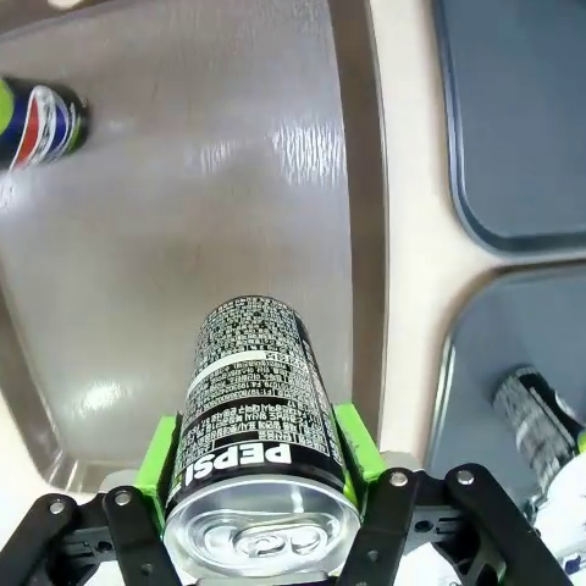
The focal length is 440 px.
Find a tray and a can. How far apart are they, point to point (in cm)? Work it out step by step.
Tray: at (214, 188), depth ≈ 26.4 cm
Can: at (256, 503), depth ≈ 9.3 cm
Difference across the image ≈ 12.2 cm
Depth difference = 26.4 − 9.3 = 17.1 cm
Distance = √(difference across the image² + depth difference²) = √(12.2² + 17.1²) = 21.0 cm
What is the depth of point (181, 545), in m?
0.098
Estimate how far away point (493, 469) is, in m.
0.373
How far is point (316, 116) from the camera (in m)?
0.242
